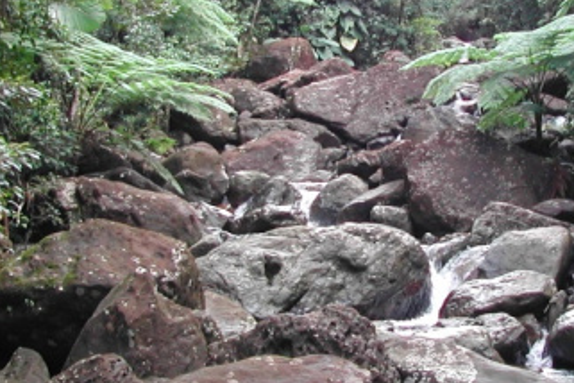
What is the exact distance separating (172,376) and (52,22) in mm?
5172

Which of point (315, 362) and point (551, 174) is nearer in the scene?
point (315, 362)

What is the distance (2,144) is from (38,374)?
187 cm

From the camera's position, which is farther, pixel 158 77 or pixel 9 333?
pixel 158 77

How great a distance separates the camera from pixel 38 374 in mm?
6764

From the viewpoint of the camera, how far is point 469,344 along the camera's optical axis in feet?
27.2

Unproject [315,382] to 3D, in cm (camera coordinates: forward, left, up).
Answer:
(591, -18, -117)

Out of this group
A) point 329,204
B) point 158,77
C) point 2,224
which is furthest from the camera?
point 329,204

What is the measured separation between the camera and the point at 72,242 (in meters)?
7.77

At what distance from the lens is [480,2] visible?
26903mm

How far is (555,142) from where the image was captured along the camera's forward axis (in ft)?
47.0

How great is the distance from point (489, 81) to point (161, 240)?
702 cm

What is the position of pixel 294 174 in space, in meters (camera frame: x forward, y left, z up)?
(16.42, -0.14, 0.30)

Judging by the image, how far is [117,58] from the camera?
1130cm

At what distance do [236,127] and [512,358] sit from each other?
10240mm

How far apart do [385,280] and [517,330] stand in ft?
5.28

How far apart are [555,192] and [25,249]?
311 inches

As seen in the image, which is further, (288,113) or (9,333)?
(288,113)

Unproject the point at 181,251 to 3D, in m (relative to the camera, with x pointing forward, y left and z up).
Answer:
(8.21, 0.88, -0.50)

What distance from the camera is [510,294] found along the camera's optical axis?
30.8 feet

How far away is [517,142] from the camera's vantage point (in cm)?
1380

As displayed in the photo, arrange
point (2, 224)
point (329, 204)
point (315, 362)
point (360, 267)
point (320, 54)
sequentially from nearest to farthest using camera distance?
1. point (315, 362)
2. point (2, 224)
3. point (360, 267)
4. point (329, 204)
5. point (320, 54)

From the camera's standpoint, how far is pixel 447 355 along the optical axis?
24.6 ft
